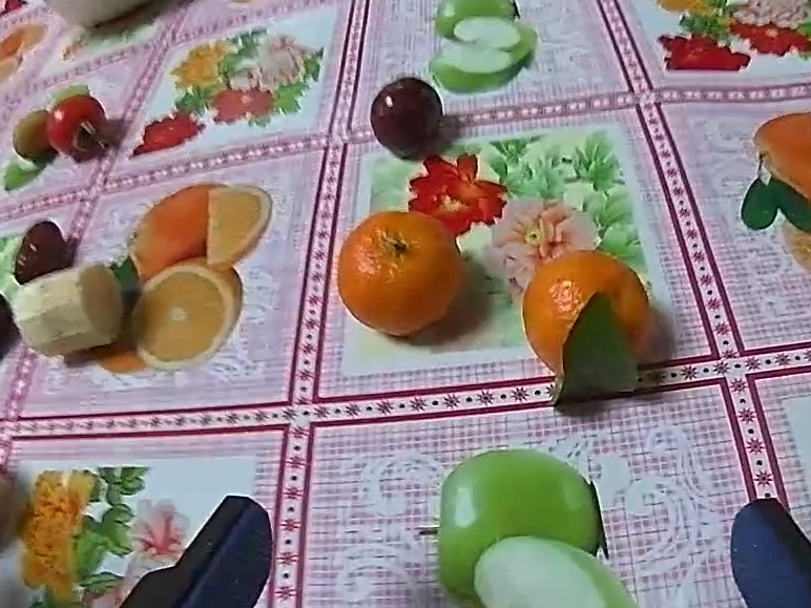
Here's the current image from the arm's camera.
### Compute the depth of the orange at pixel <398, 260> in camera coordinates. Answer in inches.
About 6.8 in

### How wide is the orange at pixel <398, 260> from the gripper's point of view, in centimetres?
About 3.5 cm

